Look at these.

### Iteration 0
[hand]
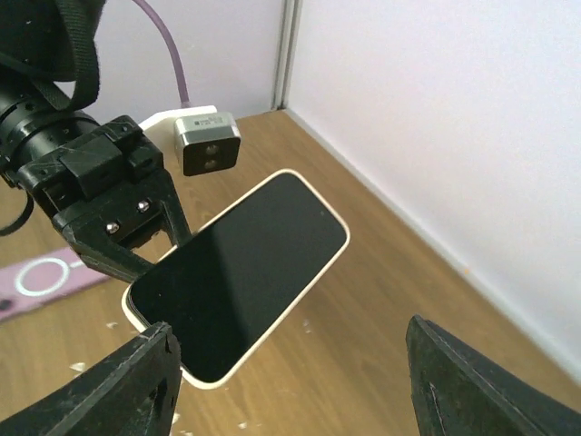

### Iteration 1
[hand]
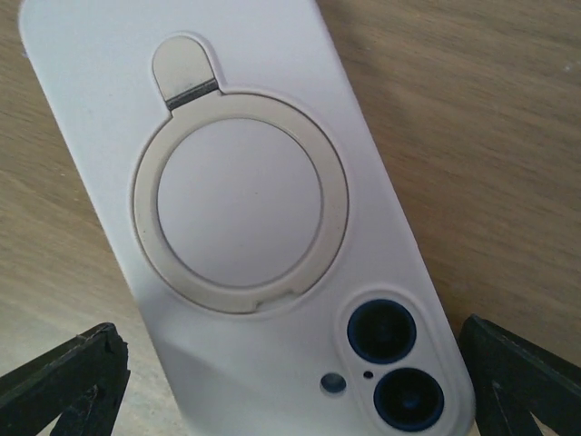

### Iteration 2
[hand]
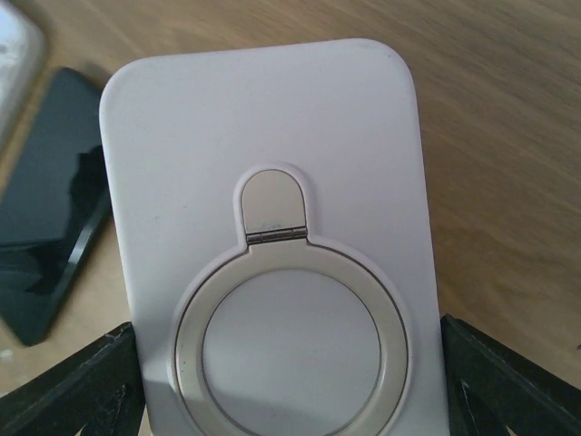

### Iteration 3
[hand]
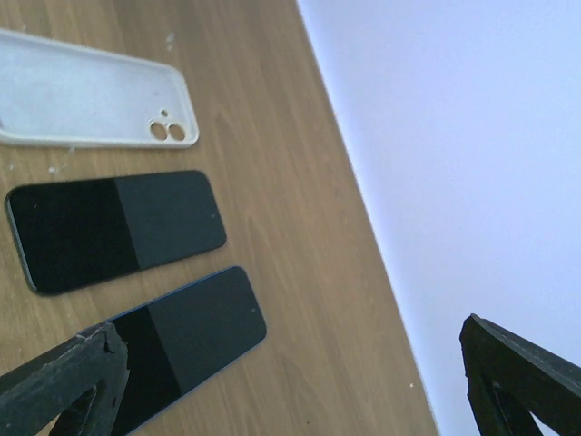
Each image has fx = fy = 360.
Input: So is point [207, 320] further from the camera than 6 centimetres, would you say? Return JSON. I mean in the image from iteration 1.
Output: {"estimate": true}
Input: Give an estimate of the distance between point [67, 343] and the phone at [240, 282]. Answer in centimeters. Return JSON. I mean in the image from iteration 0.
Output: {"estimate_cm": 29.7}

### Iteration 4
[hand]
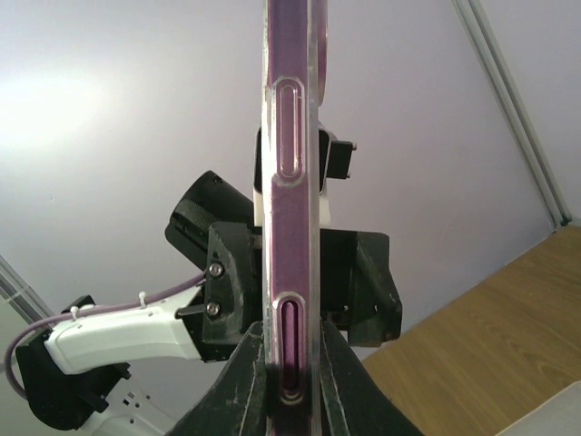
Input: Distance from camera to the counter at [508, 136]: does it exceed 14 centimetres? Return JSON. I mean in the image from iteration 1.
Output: {"estimate": false}
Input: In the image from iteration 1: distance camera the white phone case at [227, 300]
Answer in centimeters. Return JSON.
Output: {"estimate_cm": 8.7}
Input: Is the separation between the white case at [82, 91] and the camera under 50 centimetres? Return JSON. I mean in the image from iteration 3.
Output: {"estimate": true}
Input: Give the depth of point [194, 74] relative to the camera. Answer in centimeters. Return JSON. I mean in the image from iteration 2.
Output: {"estimate_cm": 8.2}
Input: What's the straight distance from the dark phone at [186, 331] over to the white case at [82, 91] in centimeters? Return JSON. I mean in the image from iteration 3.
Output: {"estimate_cm": 19.3}
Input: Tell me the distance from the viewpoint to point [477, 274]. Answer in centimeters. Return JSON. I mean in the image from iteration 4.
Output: {"estimate_cm": 79.6}
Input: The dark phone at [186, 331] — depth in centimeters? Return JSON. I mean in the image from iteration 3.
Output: {"estimate_cm": 26.3}
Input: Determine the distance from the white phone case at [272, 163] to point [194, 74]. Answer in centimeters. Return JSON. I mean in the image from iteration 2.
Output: {"estimate_cm": 2.8}
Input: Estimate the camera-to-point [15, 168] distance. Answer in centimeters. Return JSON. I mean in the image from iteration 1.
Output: {"estimate_cm": 11.2}
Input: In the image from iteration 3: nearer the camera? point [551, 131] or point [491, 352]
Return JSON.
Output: {"estimate": "point [491, 352]"}
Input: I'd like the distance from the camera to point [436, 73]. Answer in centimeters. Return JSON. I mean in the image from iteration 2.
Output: {"estimate_cm": 12.9}
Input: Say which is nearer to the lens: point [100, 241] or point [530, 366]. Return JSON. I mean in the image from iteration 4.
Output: {"estimate": "point [530, 366]"}
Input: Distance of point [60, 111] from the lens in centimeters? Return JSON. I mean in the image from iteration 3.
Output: {"estimate_cm": 24.3}
